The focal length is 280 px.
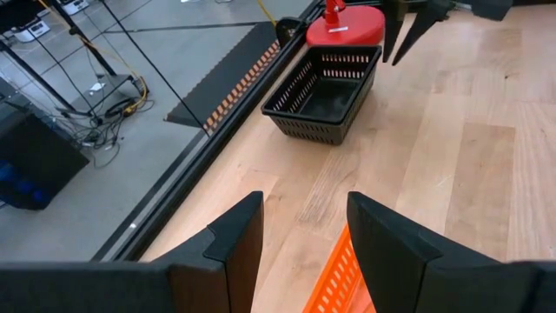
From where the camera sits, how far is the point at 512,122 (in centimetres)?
31.6

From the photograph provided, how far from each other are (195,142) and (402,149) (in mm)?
1642

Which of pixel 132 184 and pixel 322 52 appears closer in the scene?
pixel 322 52

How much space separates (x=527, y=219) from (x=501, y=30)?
1.054 feet

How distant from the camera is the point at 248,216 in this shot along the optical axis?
8.3 cm

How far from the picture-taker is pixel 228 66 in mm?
2295

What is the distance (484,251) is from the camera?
243 millimetres

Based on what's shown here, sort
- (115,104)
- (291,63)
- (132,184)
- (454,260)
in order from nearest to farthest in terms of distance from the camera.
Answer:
(454,260)
(291,63)
(132,184)
(115,104)

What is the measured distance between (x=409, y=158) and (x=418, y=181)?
0.032 meters

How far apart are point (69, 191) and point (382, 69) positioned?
85.14 inches

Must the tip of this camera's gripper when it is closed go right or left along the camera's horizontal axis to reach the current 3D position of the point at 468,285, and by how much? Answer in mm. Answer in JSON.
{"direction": "right", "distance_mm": 21}

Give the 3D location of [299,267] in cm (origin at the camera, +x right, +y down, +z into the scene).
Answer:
(1.9, 10.9, 28.3)

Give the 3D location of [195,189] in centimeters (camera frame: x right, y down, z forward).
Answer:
(-12.0, 4.2, 39.7)

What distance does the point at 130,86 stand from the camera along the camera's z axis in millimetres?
2522

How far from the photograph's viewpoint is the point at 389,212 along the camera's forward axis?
0.279 ft

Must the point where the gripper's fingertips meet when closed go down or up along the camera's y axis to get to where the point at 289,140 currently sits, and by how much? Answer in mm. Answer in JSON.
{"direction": "up", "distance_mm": 46}

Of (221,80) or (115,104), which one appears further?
(115,104)

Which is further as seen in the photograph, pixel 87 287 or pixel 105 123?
pixel 105 123

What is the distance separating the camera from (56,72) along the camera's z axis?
3.014 meters

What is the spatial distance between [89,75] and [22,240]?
5.855 feet

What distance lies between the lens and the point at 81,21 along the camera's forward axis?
11.118ft

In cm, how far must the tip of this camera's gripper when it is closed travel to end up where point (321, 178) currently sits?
23.9

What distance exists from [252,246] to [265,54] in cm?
231.0

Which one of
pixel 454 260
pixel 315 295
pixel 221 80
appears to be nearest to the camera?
pixel 454 260

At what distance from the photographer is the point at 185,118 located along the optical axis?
80.00 inches

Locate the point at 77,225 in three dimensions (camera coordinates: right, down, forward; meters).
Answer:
(-1.186, 0.387, 1.631)

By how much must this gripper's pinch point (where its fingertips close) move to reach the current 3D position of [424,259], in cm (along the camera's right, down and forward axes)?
(2.0, 0.2, -5.1)
